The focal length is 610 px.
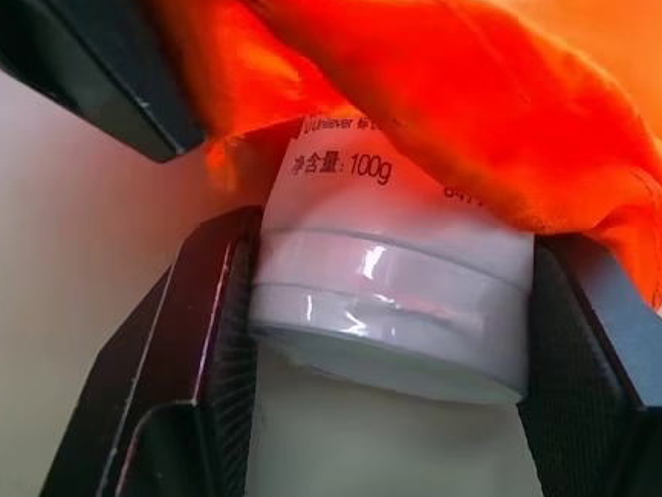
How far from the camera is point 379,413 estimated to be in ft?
0.311

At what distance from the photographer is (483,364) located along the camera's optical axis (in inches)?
2.93

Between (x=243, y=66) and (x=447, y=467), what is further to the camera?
(x=447, y=467)

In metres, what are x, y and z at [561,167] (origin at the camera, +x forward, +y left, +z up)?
(0.078, -0.030, 0.010)

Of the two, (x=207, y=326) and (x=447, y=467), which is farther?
(x=447, y=467)

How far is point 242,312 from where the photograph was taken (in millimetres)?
79

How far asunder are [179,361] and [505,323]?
0.131ft

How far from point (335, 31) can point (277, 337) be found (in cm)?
4.0

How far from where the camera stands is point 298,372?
9.4cm

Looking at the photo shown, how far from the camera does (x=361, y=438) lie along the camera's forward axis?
93 mm

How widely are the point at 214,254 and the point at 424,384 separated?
0.113 ft

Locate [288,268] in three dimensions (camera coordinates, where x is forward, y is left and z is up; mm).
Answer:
(78, 6, -2)

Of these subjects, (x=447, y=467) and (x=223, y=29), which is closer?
(x=223, y=29)

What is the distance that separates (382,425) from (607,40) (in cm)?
7.1

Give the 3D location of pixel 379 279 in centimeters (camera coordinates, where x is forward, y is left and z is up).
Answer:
(7.3, -0.6, -0.4)

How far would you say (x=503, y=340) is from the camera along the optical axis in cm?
7.7

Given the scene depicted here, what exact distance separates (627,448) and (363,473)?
4.0 cm

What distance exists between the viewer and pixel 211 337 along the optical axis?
2.61 inches

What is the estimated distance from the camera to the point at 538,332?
3.12 inches

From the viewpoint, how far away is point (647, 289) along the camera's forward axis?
9.6 cm

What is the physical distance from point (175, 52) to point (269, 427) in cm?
5.5
